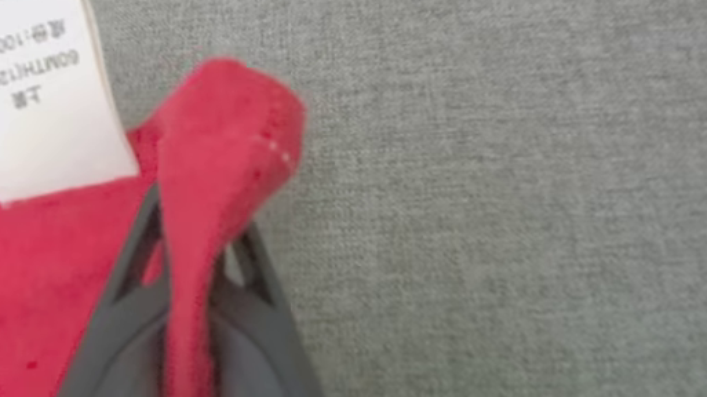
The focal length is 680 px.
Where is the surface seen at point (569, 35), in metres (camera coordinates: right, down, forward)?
(0.044, -0.034, 0.149)

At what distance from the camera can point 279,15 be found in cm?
15.6

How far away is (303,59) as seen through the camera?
0.15 m

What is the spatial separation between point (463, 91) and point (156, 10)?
0.246 feet

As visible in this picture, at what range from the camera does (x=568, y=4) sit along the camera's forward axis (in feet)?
0.50

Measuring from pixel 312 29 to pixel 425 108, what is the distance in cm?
3.1

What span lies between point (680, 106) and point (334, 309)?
0.08 m

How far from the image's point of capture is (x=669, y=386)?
0.13 meters

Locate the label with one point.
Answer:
[36,87]

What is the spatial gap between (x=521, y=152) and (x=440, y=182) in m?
0.02

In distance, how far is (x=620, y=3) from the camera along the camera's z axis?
151mm

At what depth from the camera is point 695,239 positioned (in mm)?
135

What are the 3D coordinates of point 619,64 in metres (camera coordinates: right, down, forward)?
(0.052, -0.027, 0.147)

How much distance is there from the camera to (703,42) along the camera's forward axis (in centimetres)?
14.7

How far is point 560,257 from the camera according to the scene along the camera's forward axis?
135mm
